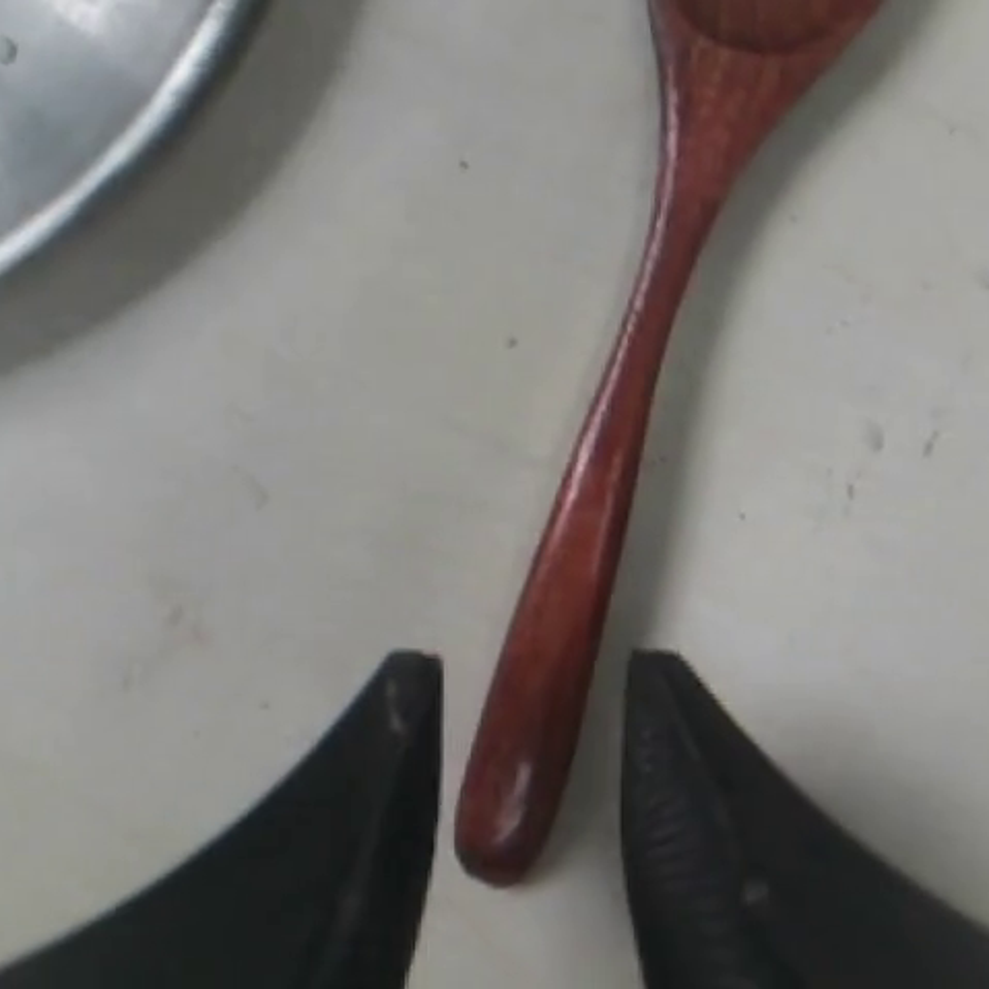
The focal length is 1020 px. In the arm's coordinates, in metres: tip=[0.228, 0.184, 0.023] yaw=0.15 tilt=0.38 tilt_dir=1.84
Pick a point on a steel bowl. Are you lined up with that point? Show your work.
Steel bowl: pixel (23, 104)
Going straight down, the gripper lands at: (542, 688)
Error right in the image ≈ -0.079 m
Error up in the image ≈ 0.083 m
Image right, in the arm's axes = (cos(yaw), sin(yaw)) = (cos(0.15), sin(0.15)) = (0.989, 0.149)
Image up, in the arm's axes = (-sin(yaw), cos(yaw)) = (-0.149, 0.989)
Move = error right × image right + error up × image up = -0.079 × (0.989, 0.149) + 0.083 × (-0.149, 0.989) = (-0.090, 0.070) m
Goal = tip + move = (0.228, 0.184) + (-0.090, 0.070) = (0.138, 0.254) m
Distance to move = √((-0.090)² + 0.070²) = 0.114 m
Lined up (within 0.02 m)? 0.114 ≥ 0.02, so no
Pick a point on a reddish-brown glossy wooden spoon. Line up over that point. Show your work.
Reddish-brown glossy wooden spoon: pixel (740, 60)
Going straight down, the gripper lands at: (542, 688)
Error right in the image ≈ 0.026 m
Error up in the image ≈ 0.087 m
Image right, in the arm's axes = (cos(yaw), sin(yaw)) = (cos(0.15), sin(0.15)) = (0.989, 0.149)
Image up, in the arm's axes = (-sin(yaw), cos(yaw)) = (-0.149, 0.989)
Move = error right × image right + error up × image up = 0.026 × (0.989, 0.149) + 0.087 × (-0.149, 0.989) = (0.013, 0.090) m
Goal = tip + move = (0.228, 0.184) + (0.013, 0.090) = (0.241, 0.274) m
Distance to move = √(0.013² + 0.090²) = 0.091 m
Lined up already (within 0.02 m)? 0.091 ≥ 0.02, so no
